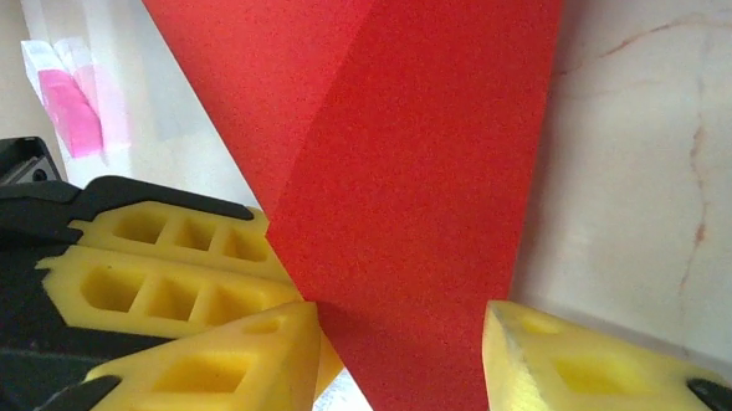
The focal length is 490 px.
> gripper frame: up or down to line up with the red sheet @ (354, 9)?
up
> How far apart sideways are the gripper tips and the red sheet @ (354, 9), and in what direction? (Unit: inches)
0.4 inches left
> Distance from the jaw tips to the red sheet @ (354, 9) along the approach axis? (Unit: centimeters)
about 4.0 centimeters
